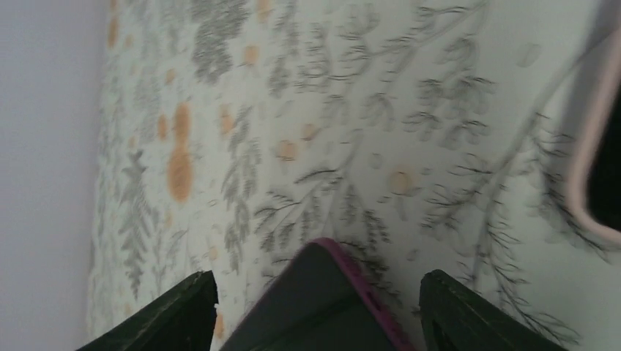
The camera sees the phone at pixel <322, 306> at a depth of thirteen centimetres.
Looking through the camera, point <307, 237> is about sixteen centimetres away.
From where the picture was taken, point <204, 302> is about nine centimetres away.
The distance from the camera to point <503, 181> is ten centimetres.
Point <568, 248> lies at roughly nine centimetres from the camera.
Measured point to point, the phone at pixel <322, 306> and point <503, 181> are eight centimetres apart.
